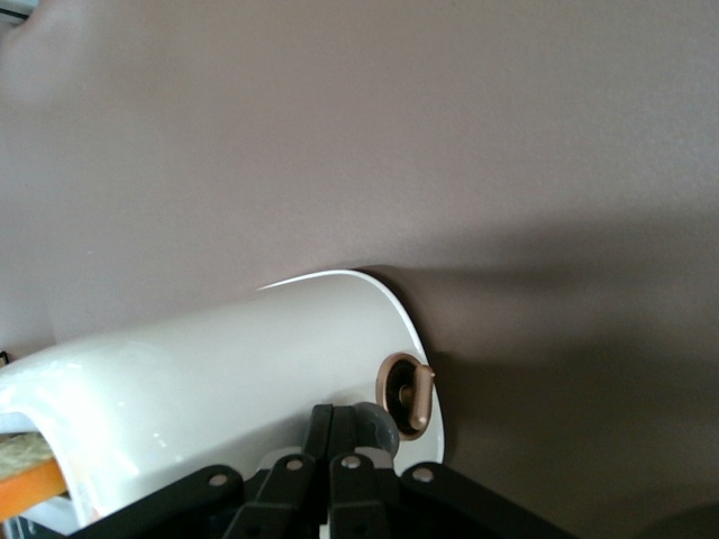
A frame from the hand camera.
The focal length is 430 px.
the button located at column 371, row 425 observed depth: 16.1 cm.
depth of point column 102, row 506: 12.3 cm.
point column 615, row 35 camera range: 16.6 cm.
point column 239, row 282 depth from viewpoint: 32.5 cm.
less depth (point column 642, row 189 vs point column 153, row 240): Point column 642, row 189.
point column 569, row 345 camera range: 19.3 cm.
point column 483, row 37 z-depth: 19.5 cm.
